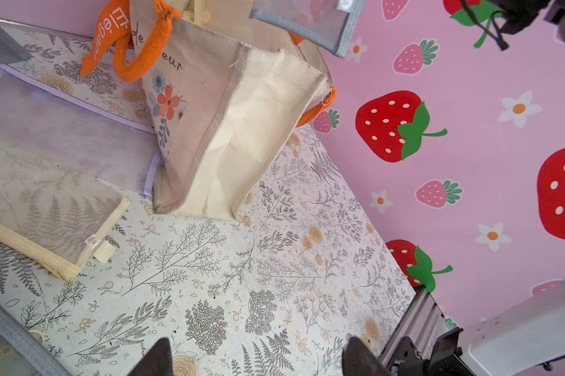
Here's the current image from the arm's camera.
Prompt: In this image, is the bag near (220,133) less than 5 inches from the tips of the fingers? Write 1 for yes and 0 for no.
Response: 0

